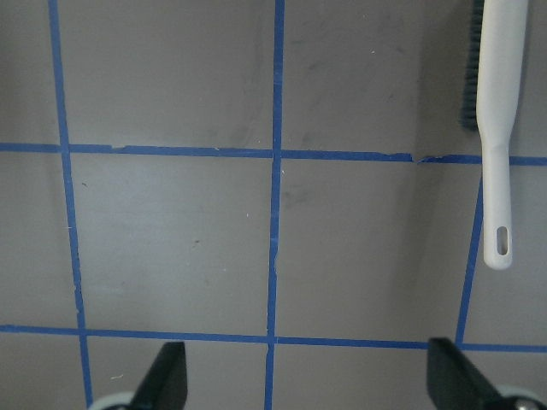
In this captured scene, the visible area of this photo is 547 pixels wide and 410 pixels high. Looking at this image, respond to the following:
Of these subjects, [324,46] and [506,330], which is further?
[506,330]

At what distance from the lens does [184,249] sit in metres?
0.482

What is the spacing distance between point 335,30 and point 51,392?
0.591 meters

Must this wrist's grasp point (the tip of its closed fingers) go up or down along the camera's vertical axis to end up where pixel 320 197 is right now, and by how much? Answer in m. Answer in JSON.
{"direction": "up", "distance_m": 0.065}

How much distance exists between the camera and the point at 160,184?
463mm

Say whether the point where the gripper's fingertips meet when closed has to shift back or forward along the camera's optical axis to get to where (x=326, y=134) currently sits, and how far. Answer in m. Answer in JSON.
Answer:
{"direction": "forward", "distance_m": 0.285}

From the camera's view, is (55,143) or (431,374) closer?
(431,374)

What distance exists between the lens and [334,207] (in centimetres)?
46.4

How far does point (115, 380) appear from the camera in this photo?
530mm

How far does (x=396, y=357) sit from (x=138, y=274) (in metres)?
0.345

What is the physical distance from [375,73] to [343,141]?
8.0 cm

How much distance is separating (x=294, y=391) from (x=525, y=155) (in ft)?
1.337

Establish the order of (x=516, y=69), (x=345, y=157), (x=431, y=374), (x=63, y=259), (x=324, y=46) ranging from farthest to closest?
(x=63, y=259), (x=345, y=157), (x=324, y=46), (x=516, y=69), (x=431, y=374)

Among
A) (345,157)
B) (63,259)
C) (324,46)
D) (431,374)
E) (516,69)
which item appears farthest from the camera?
(63,259)

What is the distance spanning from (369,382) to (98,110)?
1.558ft

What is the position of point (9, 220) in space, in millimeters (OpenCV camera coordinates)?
(-327, 23, 479)

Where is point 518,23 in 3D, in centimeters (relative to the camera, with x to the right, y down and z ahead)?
(22.3, -16.6, 36.4)

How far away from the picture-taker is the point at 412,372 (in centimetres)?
51.5

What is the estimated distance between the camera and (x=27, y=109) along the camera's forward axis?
0.446 metres

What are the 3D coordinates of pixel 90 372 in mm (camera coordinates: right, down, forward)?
(-253, 229, 528)

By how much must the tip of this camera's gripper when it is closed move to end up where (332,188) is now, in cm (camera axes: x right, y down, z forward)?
(5.2, -7.6, 30.0)

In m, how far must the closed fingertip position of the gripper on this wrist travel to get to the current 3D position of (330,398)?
0.423

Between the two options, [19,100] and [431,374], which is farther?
[19,100]

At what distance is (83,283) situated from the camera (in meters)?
0.497

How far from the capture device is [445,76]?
0.427 meters

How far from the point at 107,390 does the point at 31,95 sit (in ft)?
1.282

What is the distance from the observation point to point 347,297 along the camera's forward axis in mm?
491
